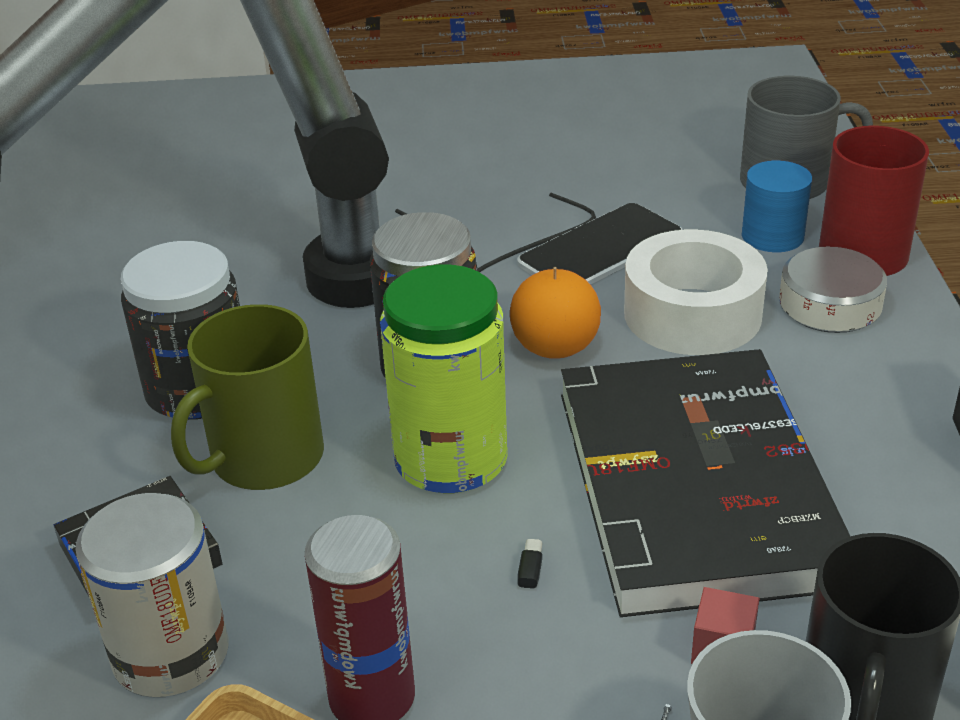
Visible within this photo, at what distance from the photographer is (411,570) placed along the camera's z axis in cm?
90.1

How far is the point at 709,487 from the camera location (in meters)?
0.917

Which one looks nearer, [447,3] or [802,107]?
[802,107]

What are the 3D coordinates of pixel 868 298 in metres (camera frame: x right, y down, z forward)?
(0.315, -0.050, 1.079)

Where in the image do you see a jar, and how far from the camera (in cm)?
(445, 377), 88.8 cm

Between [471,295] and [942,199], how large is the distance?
238.8cm

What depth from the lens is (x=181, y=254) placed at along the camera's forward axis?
1010mm

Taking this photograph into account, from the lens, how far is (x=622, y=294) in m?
1.152

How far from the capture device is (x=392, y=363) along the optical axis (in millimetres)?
902

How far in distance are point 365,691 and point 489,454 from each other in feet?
0.744

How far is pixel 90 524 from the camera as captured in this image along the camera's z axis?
0.789 m

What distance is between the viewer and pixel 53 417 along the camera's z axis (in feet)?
3.432

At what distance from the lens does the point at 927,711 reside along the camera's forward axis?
29.99 inches

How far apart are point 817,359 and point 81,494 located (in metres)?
0.579

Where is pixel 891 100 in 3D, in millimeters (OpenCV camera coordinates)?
(1055, -665, 3411)

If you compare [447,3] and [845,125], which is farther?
[447,3]

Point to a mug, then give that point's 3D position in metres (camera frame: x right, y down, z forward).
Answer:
[794, 131], at (0.289, -0.210, 1.221)

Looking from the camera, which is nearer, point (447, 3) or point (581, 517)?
point (581, 517)

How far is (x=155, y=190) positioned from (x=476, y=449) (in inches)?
21.97
